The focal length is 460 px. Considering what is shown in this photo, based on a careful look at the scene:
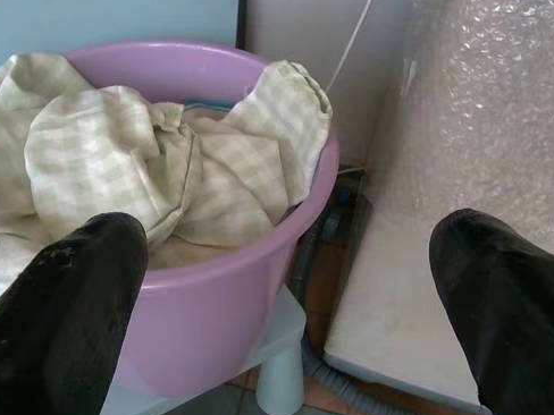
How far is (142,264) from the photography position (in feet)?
0.336

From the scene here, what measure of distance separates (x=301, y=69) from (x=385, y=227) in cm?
19.0

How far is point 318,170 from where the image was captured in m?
0.352

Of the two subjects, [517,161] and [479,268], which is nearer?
[479,268]

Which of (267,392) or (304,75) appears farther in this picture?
(267,392)

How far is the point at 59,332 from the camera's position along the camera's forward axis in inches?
2.37

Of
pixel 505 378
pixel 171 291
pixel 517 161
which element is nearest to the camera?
pixel 505 378

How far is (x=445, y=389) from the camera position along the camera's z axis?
2.453 feet

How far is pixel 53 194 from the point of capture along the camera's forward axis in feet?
1.028

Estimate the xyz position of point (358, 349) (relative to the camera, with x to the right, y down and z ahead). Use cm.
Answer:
(13.0, 23.0, 74.3)

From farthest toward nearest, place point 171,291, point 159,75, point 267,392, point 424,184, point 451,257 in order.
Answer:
point 267,392
point 159,75
point 424,184
point 171,291
point 451,257

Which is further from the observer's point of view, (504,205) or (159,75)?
(159,75)

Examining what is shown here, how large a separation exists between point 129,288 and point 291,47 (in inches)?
36.06

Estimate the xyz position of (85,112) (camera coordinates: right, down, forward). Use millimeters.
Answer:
(-152, -75, 359)

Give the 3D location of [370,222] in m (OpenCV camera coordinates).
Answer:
(0.104, 0.017, 0.520)

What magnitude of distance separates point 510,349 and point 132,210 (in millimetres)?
284

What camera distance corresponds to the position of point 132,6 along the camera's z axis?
48.4 cm

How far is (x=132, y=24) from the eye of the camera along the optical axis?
1.617ft

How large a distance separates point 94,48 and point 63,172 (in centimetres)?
19.6

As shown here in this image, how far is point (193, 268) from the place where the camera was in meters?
0.266

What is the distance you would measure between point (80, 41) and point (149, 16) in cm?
7.9

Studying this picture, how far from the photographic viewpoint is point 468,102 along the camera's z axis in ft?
1.177

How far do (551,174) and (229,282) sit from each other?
260mm
